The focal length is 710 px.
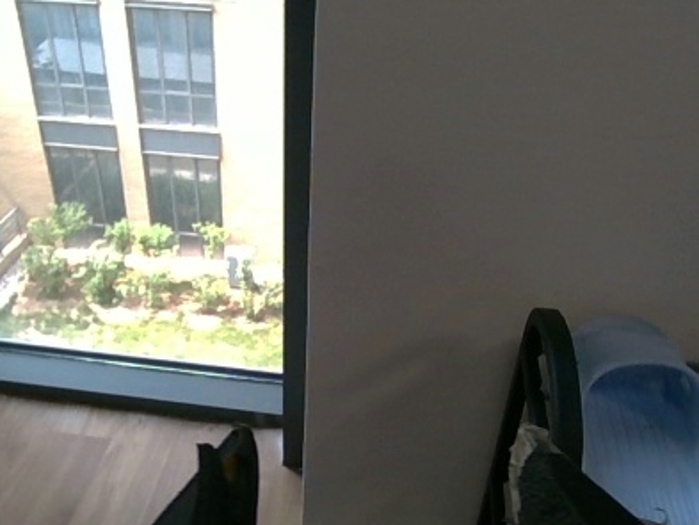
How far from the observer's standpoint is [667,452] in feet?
1.535

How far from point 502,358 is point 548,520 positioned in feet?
1.793

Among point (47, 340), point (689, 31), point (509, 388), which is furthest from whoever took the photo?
point (47, 340)

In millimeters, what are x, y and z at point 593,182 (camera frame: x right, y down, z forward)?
(177, -58, 528)

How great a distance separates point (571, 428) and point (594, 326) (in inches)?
5.33

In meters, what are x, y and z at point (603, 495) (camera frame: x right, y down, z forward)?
(0.030, 0.028, 0.084)

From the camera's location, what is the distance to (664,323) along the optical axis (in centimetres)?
58.4

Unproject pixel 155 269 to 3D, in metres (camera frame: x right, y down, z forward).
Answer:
(-0.311, 0.012, 1.125)

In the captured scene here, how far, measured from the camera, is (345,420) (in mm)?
685

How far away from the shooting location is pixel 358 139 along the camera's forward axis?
530 millimetres

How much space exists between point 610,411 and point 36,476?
2.807 feet

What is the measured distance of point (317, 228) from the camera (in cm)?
57.5

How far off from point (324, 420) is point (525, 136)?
0.335 m

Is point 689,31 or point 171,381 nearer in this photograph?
point 689,31

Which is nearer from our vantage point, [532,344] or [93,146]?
[532,344]

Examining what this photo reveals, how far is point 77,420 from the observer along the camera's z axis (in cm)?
111.9

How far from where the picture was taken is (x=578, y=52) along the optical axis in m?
0.482

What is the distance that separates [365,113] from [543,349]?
0.209m

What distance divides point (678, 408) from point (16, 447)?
953mm

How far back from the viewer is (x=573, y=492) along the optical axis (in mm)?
83

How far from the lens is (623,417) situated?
0.492 metres

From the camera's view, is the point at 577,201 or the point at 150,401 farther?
the point at 150,401

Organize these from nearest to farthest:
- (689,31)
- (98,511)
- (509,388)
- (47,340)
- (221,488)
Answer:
(221,488)
(689,31)
(509,388)
(98,511)
(47,340)
